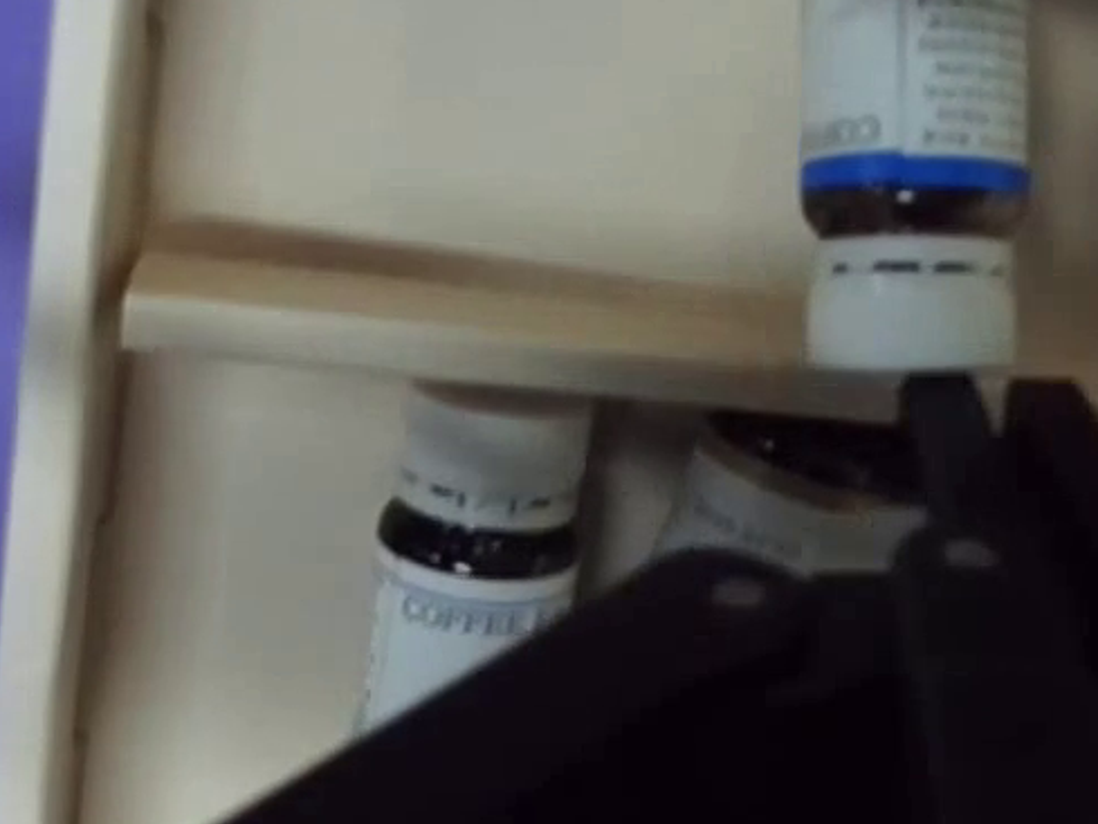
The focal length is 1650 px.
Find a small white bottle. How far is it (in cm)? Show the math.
Pixel: (479, 515)
Endpoints: (377, 555), (576, 576)
Size in pixels = sqrt((576 - 377)^2 + (576 - 555)^2) = 200 px
Actual size: about 2.3 cm
Depth = focal length * actual size / size in pixels = 1650 * 2.3 / 200 = 19.0 cm
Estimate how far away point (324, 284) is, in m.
0.184
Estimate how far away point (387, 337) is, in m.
0.172
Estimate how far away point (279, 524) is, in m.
0.196
